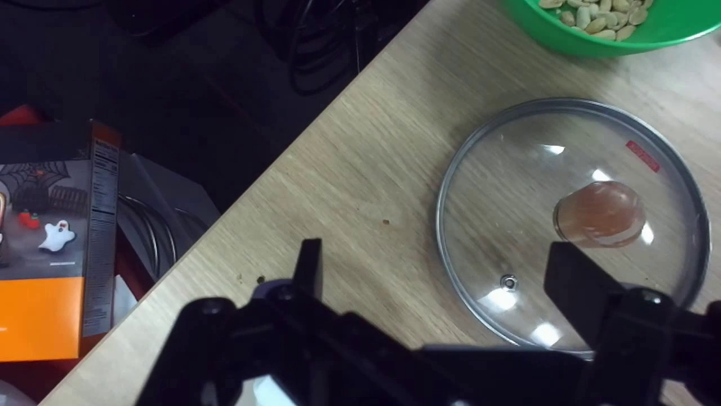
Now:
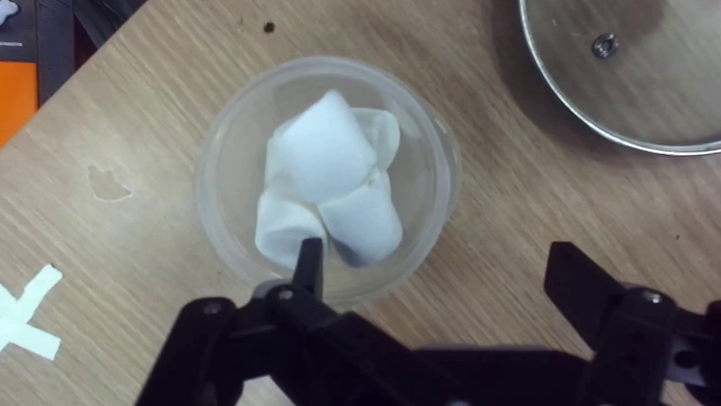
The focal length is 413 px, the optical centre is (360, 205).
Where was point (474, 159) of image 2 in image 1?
hidden
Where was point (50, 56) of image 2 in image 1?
[95, 268]
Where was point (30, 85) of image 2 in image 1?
[78, 294]
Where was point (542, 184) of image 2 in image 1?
hidden
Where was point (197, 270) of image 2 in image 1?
out of view
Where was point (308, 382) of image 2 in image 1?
on the gripper
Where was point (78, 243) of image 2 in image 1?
out of view
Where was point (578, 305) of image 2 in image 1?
on the gripper
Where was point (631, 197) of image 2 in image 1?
hidden
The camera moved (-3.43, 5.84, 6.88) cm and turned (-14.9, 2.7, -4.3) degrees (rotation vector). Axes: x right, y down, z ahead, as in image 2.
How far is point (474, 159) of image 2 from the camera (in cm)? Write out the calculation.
Match in image 1: hidden, so can't triangulate
Estimated depth ≈ 20.9 cm
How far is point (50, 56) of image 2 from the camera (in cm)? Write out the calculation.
Match in image 1: (95, 268)
Lens distortion: small
Without the rotation = (95, 268) rotated by (14.9, -2.7, 4.3) degrees = (66, 139)
Disparity in y = 139 - 56 = 83 px
Pixels from centre = 139 - 205 = -66 px
Depth = (focal length * move down - pixels from centre * move ahead) / disparity = (413 * 5.84 - (-66) * 6.88) / 83 = (2411.92 - (-454.08)) / 83 = 2866 / 83 = 34.5 cm
